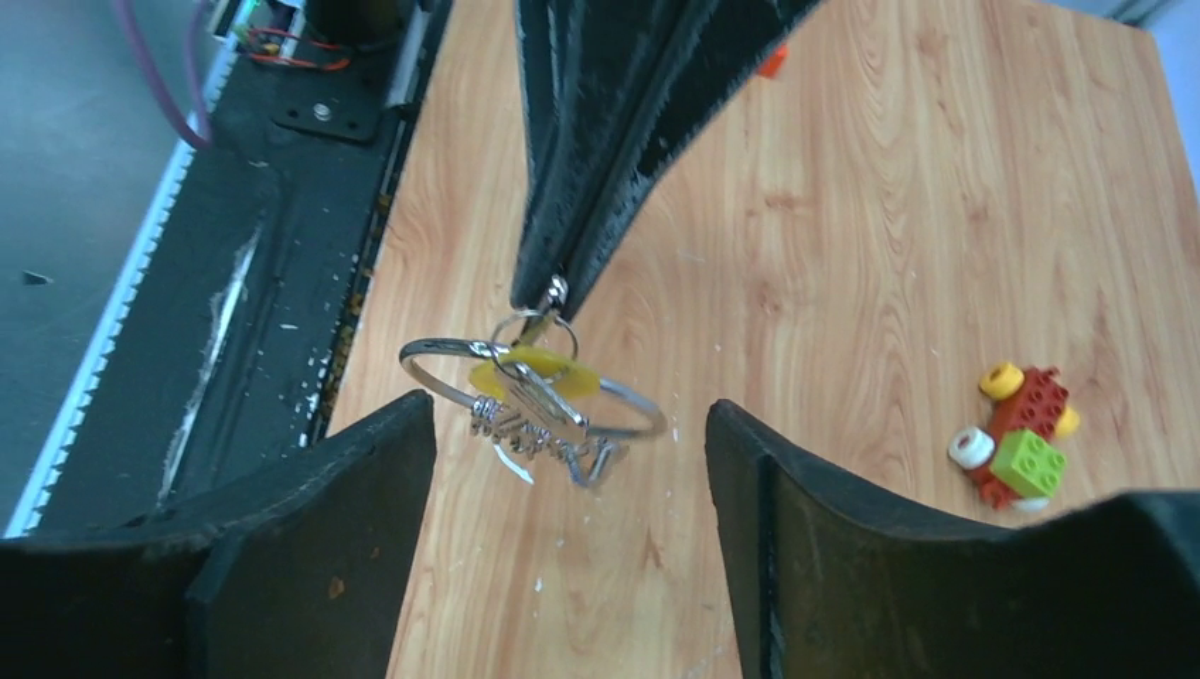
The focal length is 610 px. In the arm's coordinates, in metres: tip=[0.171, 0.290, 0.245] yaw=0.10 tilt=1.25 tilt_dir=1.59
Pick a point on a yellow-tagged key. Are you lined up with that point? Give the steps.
Yellow-tagged key: at (576, 385)
Where the gripper would land, going straight down: (569, 409)
Gap right in the image: about -0.001 m
Gap up in the image: about 0.004 m
Image right, in the arm's axes = (cos(yaw), sin(yaw)) = (cos(0.10), sin(0.10)) = (0.995, 0.100)
Image up, in the arm's axes = (-sin(yaw), cos(yaw)) = (-0.100, 0.995)
Move = gap right * image right + gap up * image up = -0.001 * (0.995, 0.100) + 0.004 * (-0.100, 0.995) = (-0.001, 0.004) m
New position = tip + move = (0.171, 0.290) + (-0.001, 0.004) = (0.170, 0.294) m
Distance to move = sqrt((-0.001)^2 + 0.004^2) = 0.004 m
Lined up (within 0.02 m)? 0.004 < 0.02, so yes
